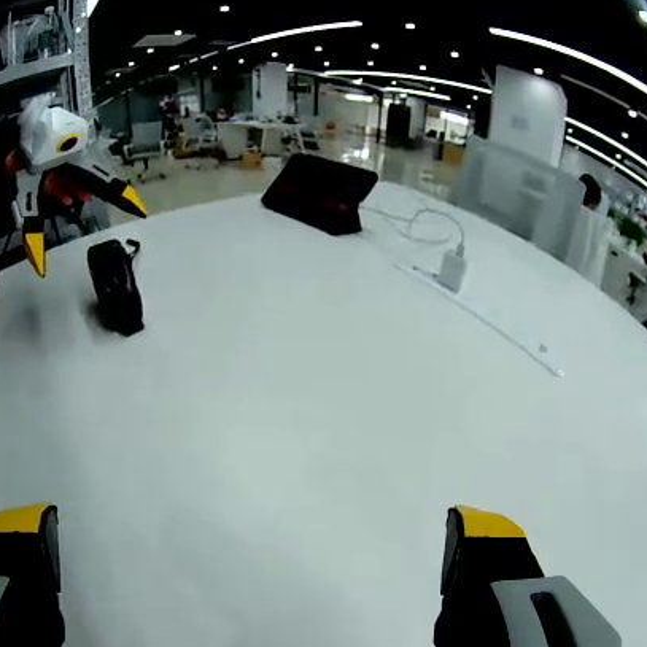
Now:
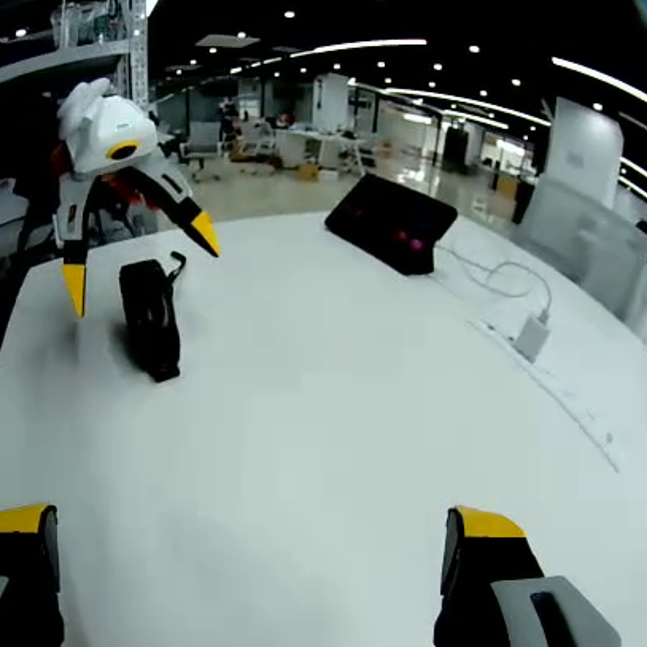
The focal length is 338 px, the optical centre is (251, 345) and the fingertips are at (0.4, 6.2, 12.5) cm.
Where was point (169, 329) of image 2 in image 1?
[132, 293]
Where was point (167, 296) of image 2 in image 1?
[128, 264]
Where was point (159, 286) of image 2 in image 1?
[121, 257]
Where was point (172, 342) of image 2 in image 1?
[136, 303]
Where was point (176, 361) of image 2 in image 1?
[140, 317]
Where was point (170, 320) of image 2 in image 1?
[132, 284]
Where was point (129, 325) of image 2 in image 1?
[99, 297]
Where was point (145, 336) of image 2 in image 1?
[113, 301]
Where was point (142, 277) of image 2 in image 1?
[108, 254]
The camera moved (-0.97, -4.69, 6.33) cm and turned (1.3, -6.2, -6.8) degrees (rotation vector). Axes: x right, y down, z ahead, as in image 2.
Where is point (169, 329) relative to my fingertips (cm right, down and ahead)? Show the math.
In image 1: (132, 293)
Lens distortion: too large to triangulate
Estimated depth ~ 29.8 cm
Right of the camera ~ -7.4 cm
Down from the camera ~ -1.4 cm
Offset = (right, down, depth) - fingertips = (-7.4, -1.4, 29.8) - (0.4, 6.2, 12.5) = (-7.8, -7.6, 17.3) cm
Between the fingers? no
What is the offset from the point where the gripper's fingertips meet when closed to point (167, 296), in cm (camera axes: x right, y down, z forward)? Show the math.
In image 1: (128, 264)
Lens distortion: too large to triangulate
Estimated depth ~ 30.5 cm
Right of the camera ~ -7.8 cm
Down from the camera ~ -4.6 cm
Offset = (right, down, depth) - fingertips = (-7.8, -4.6, 30.5) - (0.4, 6.2, 12.5) = (-8.2, -10.8, 18.0) cm
Between the fingers? no
